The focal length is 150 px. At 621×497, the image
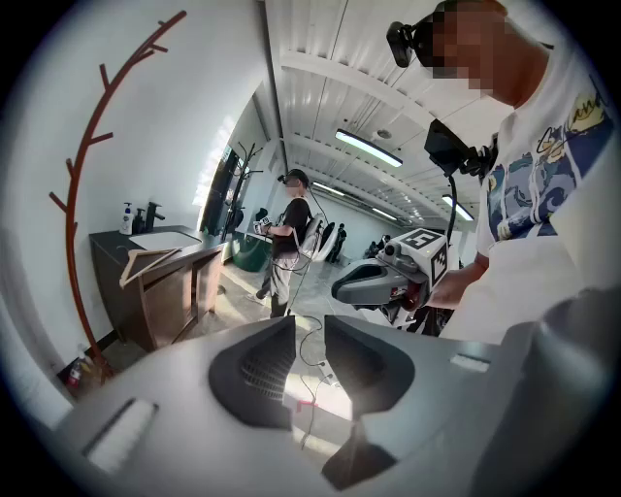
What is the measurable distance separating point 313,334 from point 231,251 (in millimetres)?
1996

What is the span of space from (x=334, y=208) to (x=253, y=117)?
3.186m

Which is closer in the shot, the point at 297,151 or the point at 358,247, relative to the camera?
the point at 297,151

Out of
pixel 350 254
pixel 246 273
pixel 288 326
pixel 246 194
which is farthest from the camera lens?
pixel 350 254

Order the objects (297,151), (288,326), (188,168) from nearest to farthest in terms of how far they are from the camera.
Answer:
(288,326), (188,168), (297,151)

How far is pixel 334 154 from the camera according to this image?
2942mm

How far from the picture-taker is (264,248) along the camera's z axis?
7.855 ft

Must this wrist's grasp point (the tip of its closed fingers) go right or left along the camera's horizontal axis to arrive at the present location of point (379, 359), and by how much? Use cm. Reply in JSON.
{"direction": "right", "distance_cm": 2.7}

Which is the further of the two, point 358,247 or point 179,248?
point 358,247

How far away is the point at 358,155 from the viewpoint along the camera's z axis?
2.787 m

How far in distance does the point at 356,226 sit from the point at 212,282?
411.0 cm

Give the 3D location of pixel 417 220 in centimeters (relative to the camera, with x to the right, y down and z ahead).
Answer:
(360.5, -89.3, 422.0)

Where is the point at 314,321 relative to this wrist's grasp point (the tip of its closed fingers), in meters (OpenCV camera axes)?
(0.057, 0.904, 1.655)

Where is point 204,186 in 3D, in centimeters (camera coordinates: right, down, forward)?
(-102.0, -58.8, 118.0)

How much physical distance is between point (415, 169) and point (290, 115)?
2552mm

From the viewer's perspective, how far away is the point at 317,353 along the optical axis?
4.103ft

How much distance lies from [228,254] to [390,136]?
10.156 ft

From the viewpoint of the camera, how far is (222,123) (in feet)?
3.267

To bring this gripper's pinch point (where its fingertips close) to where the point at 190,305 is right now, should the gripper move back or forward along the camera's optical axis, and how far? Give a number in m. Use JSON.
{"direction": "forward", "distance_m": 0.678}

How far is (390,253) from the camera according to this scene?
8.15 inches

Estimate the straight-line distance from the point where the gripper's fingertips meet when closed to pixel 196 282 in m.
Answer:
0.972

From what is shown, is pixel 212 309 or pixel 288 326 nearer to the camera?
pixel 288 326

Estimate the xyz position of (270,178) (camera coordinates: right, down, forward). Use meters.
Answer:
(-1.046, -1.838, 3.596)

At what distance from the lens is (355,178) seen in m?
3.861

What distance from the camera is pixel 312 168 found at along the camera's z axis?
424.8cm

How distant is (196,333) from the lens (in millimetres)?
914

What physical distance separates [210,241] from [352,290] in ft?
3.757
